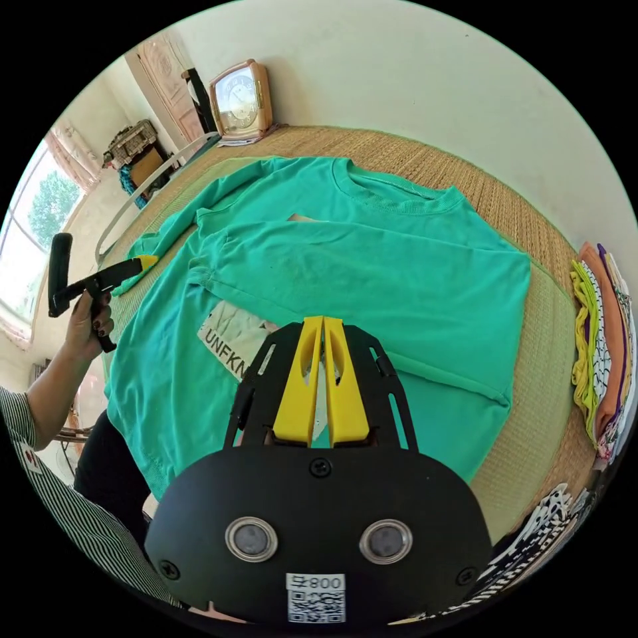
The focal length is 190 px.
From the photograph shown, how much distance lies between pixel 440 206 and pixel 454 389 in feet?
0.86

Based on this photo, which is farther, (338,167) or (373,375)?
(338,167)

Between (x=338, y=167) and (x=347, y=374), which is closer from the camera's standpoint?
(x=347, y=374)

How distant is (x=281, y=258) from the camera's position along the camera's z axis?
0.23 metres

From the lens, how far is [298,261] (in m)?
0.23

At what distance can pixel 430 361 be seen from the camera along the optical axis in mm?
172

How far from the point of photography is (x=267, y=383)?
75 millimetres

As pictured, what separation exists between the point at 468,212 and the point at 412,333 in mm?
230

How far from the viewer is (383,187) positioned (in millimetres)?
244

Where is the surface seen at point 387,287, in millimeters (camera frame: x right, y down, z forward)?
(78, -41, 203)

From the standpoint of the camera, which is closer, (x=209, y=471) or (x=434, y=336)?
(x=209, y=471)

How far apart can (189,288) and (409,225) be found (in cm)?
34.4

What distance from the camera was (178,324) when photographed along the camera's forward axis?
0.23 m

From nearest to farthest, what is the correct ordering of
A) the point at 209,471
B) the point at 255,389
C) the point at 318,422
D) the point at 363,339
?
1. the point at 209,471
2. the point at 255,389
3. the point at 363,339
4. the point at 318,422

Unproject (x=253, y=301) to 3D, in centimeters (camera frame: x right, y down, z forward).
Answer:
(-8.1, -2.7, 22.0)

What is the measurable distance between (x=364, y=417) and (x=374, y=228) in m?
0.24

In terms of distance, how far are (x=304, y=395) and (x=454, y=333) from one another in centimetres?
18.9

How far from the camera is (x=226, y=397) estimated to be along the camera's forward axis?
0.19 metres

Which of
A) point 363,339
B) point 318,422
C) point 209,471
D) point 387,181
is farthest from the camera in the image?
point 387,181

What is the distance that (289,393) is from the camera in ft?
0.23

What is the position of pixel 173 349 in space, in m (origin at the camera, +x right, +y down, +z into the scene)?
(-0.210, 0.038, 0.220)

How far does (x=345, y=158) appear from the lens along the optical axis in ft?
0.89

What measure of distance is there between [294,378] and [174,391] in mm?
230
